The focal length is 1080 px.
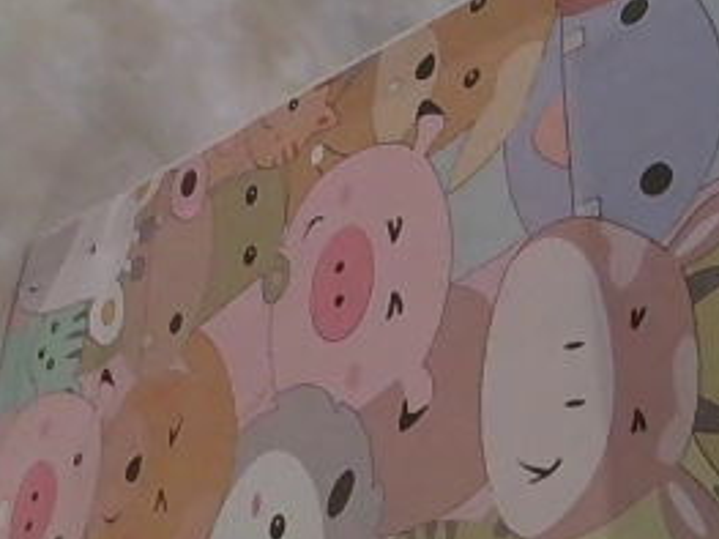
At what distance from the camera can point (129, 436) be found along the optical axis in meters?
0.280

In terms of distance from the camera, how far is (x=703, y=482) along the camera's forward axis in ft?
0.534

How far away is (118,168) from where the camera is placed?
0.408m

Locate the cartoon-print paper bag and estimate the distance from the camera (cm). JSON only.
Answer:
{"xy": [441, 359], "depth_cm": 20.9}

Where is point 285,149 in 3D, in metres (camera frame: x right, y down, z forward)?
(-0.019, -0.031, 0.275)

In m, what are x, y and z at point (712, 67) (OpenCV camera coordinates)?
(0.057, -0.034, 0.189)

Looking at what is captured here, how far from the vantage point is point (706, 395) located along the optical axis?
6.58 inches

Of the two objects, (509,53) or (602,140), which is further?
(509,53)

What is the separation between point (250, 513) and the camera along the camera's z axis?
0.234 m

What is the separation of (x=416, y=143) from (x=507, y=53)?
0.027 m

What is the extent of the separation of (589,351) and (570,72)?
0.186 feet

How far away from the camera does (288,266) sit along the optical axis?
0.257 metres

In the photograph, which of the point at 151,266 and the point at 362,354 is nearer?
the point at 362,354

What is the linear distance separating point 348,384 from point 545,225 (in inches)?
2.09

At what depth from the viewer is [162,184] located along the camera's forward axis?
12.48 inches

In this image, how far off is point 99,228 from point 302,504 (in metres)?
0.144

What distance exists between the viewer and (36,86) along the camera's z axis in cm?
38.8

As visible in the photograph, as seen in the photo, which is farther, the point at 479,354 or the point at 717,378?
the point at 479,354
